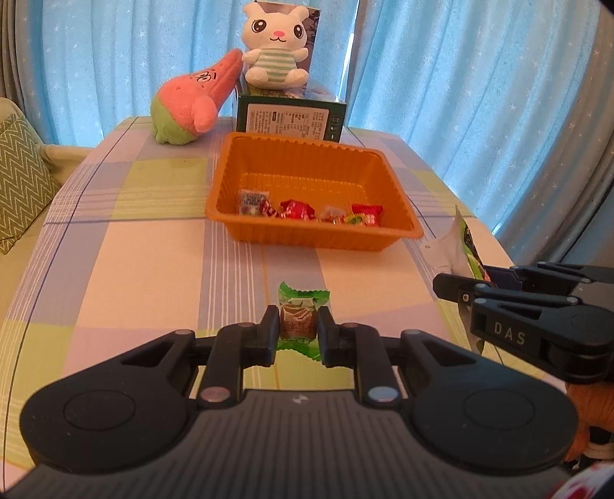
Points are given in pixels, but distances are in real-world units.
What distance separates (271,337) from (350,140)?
684 mm

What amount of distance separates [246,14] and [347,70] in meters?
0.355

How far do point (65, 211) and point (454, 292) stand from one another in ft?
1.734

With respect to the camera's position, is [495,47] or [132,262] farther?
[495,47]

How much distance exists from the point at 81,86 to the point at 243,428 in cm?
129.6

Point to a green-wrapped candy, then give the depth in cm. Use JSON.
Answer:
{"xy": [301, 316], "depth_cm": 13.8}

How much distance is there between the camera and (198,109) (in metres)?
0.486

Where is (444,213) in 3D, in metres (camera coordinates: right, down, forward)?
(0.288, -0.057, 0.521)

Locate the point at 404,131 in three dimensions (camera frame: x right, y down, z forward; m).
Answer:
(0.338, -0.361, 0.842)

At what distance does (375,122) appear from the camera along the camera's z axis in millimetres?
853

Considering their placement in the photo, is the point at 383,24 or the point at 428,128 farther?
the point at 428,128

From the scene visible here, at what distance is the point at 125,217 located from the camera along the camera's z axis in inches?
14.56

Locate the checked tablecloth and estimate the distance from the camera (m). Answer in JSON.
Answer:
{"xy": [153, 249], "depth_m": 0.340}

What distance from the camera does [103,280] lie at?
0.950 ft

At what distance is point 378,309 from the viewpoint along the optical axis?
1.103 ft

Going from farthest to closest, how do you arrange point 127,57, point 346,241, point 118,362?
1. point 127,57
2. point 346,241
3. point 118,362

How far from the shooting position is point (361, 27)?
23.30 inches

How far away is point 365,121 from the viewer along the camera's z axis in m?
0.860

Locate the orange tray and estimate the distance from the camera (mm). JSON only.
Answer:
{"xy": [398, 234], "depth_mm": 348}

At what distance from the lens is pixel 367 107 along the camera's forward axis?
2.724ft
